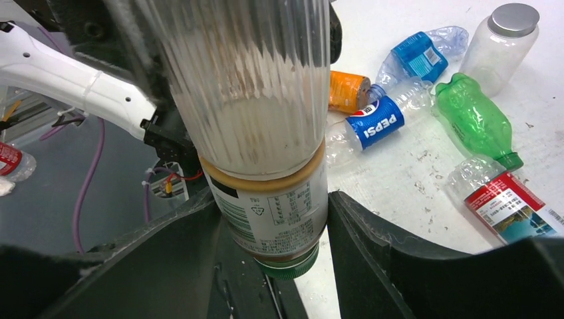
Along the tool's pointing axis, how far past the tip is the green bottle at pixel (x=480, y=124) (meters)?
That'd be 0.209m.
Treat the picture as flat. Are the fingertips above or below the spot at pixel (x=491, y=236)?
The fingertips appear above the spot at pixel (x=491, y=236) in the picture.
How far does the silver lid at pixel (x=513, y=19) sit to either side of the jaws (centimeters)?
Approximately 30.7cm to the right.
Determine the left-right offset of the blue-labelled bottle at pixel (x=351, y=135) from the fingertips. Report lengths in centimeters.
Close to 11.4cm to the right.
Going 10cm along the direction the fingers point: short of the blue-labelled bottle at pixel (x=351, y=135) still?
Yes.
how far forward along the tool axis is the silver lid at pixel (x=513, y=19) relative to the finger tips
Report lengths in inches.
Still 11.6in.
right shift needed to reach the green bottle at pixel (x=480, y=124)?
Yes.
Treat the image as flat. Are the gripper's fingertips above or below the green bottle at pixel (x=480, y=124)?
The gripper's fingertips appear below the green bottle at pixel (x=480, y=124) in the image.
